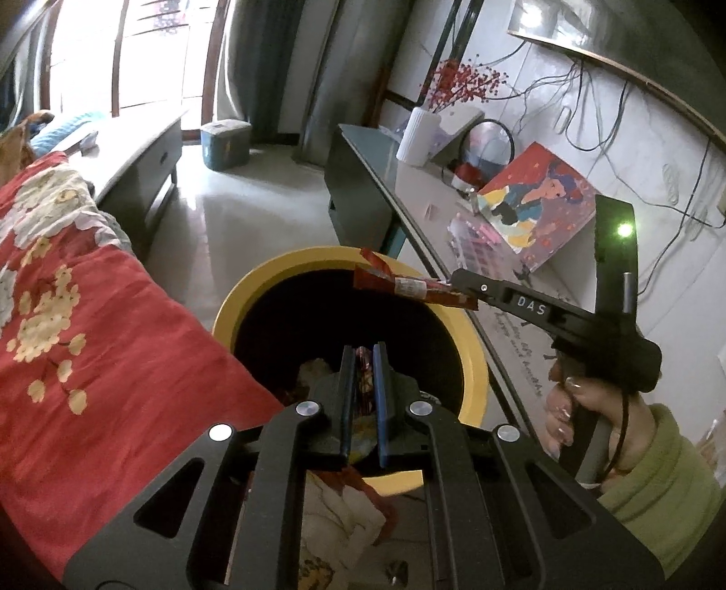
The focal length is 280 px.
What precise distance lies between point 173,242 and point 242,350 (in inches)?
38.35

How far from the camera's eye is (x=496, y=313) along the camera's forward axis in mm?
460

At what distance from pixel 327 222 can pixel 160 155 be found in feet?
2.691

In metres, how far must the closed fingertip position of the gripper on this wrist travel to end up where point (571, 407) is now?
0.146

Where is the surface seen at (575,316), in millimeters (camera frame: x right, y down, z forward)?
(116, 15, 121)

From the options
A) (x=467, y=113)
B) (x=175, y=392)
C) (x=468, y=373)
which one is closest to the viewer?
(x=175, y=392)

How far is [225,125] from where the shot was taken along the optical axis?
129.0 cm

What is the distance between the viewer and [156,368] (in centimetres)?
12.2

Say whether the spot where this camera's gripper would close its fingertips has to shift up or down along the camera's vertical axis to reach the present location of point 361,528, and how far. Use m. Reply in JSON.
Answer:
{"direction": "down", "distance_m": 0.098}

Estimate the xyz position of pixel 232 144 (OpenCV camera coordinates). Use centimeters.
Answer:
(-73.4, -81.1, 129.5)

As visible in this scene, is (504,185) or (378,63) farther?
(378,63)

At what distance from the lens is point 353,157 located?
88.0 cm

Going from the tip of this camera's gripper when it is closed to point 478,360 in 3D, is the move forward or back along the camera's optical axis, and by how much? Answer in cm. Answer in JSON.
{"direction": "forward", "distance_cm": 14.3}

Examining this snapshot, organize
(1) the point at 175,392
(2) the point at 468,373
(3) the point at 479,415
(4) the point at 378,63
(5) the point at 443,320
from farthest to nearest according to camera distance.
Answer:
(4) the point at 378,63
(5) the point at 443,320
(2) the point at 468,373
(3) the point at 479,415
(1) the point at 175,392

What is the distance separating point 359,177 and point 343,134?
270 mm

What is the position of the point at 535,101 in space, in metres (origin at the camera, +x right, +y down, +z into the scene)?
(0.522, -0.567, 0.583)

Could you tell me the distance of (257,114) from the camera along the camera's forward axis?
1439 mm

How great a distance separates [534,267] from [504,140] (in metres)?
0.450

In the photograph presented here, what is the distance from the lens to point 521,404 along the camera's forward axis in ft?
1.118

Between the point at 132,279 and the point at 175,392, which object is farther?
the point at 132,279

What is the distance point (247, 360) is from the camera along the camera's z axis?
27.1 centimetres

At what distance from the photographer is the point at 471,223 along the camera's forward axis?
1.923 feet

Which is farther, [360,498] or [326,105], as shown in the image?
[326,105]

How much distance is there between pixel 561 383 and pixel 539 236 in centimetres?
57.1

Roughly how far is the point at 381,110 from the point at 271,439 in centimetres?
184.0

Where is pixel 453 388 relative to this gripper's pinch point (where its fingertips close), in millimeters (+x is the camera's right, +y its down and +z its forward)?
(103, 79, 163)

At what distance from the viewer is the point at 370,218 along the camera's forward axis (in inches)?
31.17
